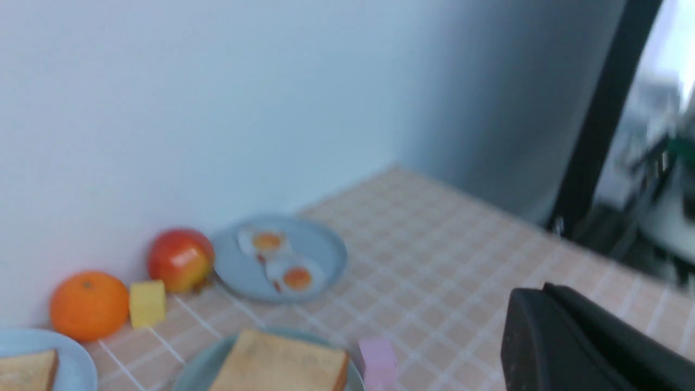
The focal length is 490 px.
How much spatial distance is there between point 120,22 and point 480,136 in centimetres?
90.3

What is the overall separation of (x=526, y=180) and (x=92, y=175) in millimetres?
1371

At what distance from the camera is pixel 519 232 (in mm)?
839

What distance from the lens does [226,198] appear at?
67.0 centimetres

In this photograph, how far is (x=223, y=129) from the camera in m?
0.620

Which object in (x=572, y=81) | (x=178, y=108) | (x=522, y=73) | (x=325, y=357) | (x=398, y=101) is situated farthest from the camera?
(x=572, y=81)

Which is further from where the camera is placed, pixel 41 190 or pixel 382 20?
pixel 382 20

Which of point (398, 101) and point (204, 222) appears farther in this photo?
point (398, 101)

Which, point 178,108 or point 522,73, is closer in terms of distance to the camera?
point 178,108

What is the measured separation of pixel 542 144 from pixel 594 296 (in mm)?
970

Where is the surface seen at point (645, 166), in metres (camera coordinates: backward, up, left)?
(-0.857, 0.060, -0.512)

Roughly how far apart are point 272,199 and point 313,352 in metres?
0.312

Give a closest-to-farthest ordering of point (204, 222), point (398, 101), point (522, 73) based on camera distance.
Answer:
point (204, 222) < point (398, 101) < point (522, 73)

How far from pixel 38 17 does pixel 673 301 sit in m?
0.837

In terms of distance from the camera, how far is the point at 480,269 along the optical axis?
730mm

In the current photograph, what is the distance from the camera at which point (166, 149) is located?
569mm

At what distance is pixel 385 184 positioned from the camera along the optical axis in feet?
3.083

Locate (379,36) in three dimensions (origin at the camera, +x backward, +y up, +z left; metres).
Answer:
(-0.771, 0.260, -0.046)

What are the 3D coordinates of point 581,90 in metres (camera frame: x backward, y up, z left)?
(-1.655, 0.374, -0.774)

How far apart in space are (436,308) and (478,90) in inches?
24.50

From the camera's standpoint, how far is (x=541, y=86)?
136.7cm

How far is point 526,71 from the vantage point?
124.9 cm

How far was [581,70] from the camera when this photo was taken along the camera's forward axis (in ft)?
5.158
